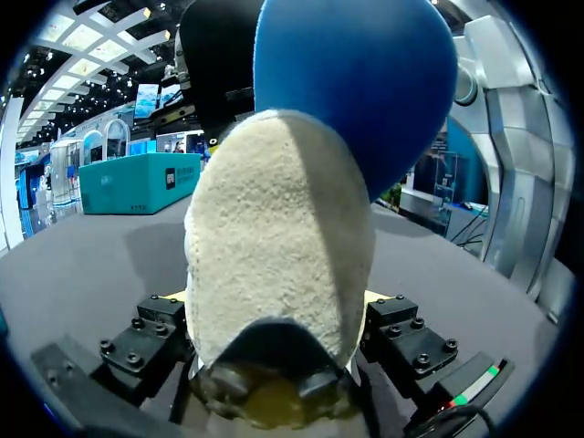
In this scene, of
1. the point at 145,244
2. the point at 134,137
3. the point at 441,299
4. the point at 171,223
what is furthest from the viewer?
the point at 134,137

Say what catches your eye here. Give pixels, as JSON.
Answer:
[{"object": "insole", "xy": [366, 82]}]

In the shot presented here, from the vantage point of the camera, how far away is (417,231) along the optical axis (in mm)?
329

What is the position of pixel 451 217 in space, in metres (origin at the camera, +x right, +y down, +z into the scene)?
(0.985, -0.005, 0.841)

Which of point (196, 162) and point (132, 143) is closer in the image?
point (196, 162)

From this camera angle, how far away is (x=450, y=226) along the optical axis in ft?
2.785

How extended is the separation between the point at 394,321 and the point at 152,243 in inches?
11.74

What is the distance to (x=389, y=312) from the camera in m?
0.062

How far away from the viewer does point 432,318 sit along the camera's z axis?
0.376 ft

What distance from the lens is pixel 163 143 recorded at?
432.5 cm

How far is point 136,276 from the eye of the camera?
157mm

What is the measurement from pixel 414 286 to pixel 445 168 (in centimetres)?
244.8

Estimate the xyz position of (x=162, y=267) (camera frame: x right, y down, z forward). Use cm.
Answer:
(-13.9, 5.6, 18.1)

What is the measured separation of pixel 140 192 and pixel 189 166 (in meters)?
0.247

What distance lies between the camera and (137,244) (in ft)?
0.738

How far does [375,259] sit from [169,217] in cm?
38.6

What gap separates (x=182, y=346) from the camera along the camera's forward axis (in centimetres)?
5.7

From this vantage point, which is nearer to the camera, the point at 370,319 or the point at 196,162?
the point at 370,319
